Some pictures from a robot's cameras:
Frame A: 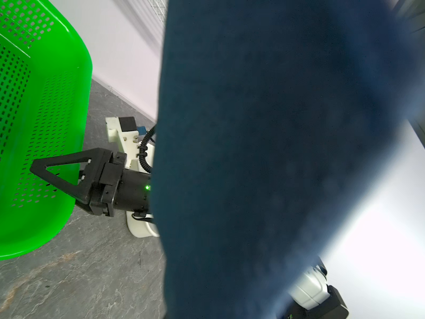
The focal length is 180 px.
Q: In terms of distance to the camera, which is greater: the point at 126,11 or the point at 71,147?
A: point at 126,11
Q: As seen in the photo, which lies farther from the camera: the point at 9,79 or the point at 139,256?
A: point at 139,256
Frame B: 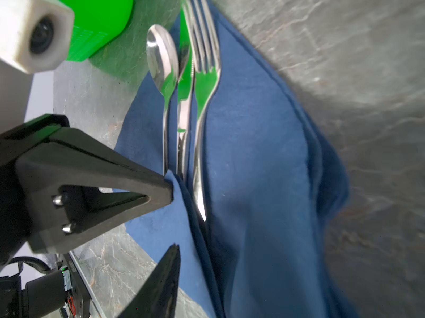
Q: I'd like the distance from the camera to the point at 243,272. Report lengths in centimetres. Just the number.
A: 9.6
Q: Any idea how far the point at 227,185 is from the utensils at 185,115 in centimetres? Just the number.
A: 5.7
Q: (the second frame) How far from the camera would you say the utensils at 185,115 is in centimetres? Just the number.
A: 12.8
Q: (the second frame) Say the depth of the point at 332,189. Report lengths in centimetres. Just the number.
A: 7.3
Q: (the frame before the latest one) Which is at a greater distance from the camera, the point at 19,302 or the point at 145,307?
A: point at 145,307
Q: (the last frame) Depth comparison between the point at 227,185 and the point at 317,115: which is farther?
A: point at 227,185
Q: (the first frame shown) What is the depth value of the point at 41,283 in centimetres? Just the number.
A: 24.9
